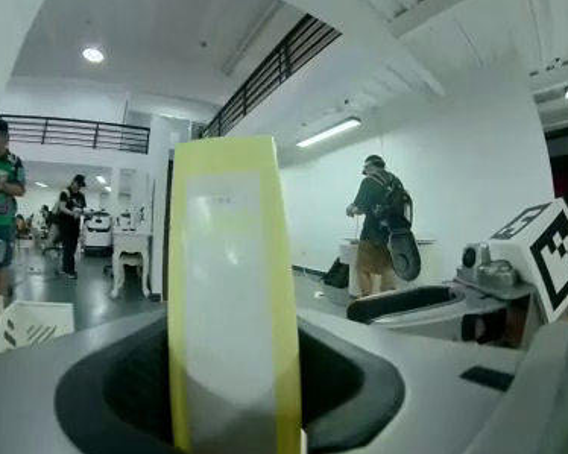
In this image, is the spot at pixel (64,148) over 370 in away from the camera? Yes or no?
No
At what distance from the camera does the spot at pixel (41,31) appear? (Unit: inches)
86.5 in
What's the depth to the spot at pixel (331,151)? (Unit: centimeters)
377.8 cm
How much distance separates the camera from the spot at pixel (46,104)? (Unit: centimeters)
345.0 cm
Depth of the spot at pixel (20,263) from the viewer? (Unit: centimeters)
235.8 cm
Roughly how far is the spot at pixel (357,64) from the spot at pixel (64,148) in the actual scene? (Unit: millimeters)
6645 mm
